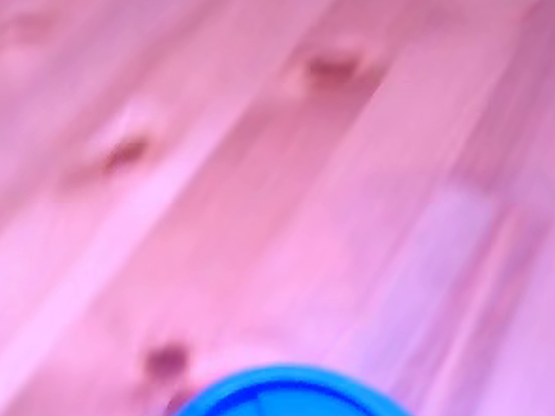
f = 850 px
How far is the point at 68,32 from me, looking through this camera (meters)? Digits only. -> 0.386
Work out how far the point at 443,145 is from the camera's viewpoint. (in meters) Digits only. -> 0.354
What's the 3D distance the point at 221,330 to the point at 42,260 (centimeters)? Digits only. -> 7.0
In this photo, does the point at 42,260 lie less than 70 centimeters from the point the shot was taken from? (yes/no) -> Yes.
